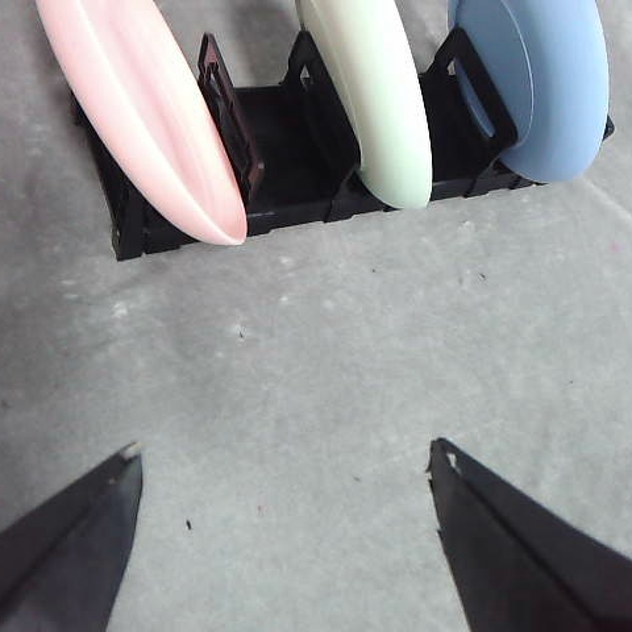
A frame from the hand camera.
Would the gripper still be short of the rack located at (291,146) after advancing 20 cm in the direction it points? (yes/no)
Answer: Yes.
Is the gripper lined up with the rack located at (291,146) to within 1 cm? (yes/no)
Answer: No.
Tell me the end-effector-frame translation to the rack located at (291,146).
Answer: 0.2 cm to the right, 3.3 cm up and 37.1 cm forward.
